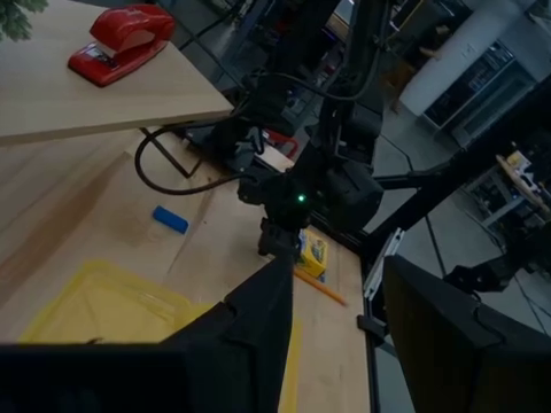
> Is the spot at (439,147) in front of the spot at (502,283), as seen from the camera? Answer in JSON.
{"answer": false}
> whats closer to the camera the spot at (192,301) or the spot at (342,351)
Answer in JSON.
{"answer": "spot at (192,301)"}
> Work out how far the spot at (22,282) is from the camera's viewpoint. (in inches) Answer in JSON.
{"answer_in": 14.4}
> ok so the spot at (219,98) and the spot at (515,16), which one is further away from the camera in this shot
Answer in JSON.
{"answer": "spot at (515,16)"}
